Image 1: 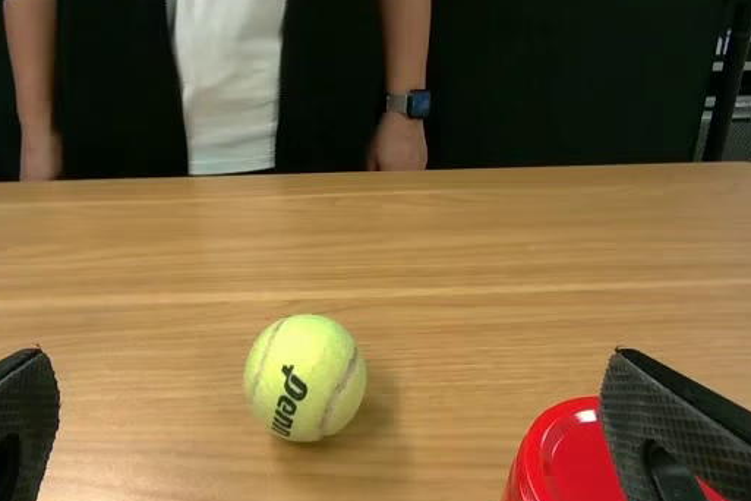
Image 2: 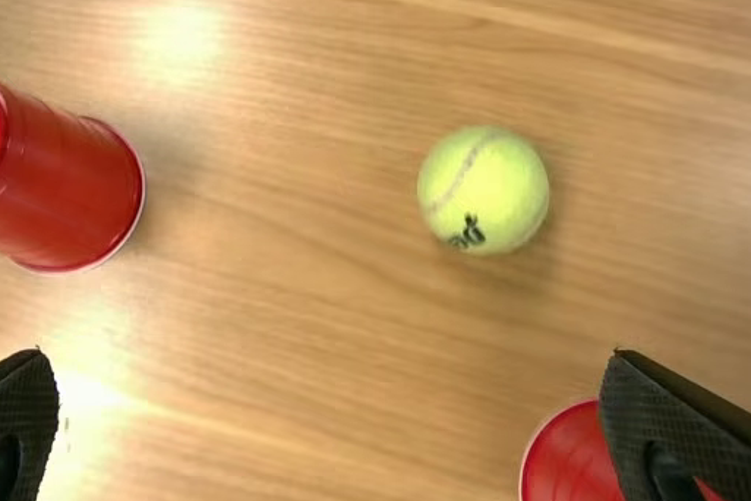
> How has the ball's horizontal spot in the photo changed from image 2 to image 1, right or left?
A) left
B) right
A)
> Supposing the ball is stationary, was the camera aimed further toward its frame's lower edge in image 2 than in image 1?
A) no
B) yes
B)
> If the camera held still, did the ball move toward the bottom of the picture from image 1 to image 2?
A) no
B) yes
A)
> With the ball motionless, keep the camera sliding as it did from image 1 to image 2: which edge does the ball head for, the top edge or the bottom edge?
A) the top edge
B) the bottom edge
A)
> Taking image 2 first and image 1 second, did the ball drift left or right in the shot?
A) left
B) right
A)
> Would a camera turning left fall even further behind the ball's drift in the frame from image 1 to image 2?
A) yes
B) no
A)
